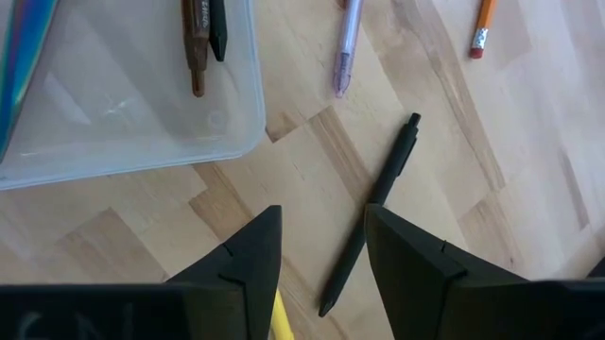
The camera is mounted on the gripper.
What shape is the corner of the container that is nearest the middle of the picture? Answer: That corner is rounded.
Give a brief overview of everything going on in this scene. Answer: Several writing tools lie scattered on a light wooden surface, next to a translucent plastic container holding a few more items. Two dark gripper fingers reach in from the bottom edge, close to one of the loose pens.
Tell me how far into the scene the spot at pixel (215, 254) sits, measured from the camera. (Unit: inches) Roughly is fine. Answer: 3 inches
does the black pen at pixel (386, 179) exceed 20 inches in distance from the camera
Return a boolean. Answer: false
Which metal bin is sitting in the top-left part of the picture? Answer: The bin at the top left is translucent plastic, not metal.
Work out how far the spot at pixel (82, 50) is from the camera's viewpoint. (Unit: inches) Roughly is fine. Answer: 6 inches
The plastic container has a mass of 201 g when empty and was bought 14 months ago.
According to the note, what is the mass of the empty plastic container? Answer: The empty plastic container has a mass of 201 g.
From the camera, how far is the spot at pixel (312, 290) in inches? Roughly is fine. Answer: 8 inches
